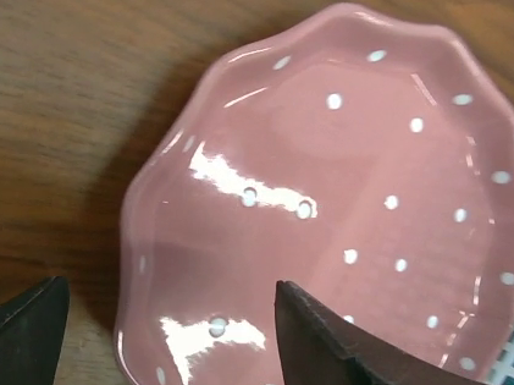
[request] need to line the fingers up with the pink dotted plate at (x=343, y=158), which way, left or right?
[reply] I'm going with right.
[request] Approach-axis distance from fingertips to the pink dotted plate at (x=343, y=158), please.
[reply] Approximately 62 mm.
